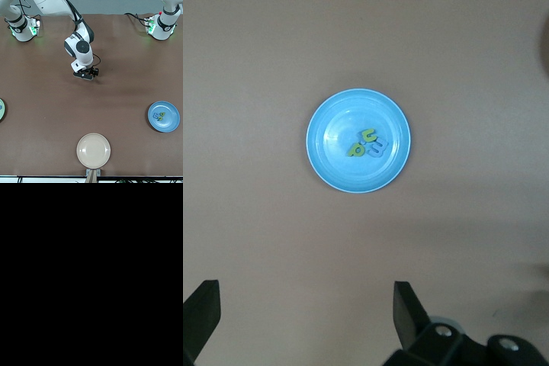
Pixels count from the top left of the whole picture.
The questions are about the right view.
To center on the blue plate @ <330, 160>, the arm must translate right.
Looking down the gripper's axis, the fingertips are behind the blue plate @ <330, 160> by 0.438 m.
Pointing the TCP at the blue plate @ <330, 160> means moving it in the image up.
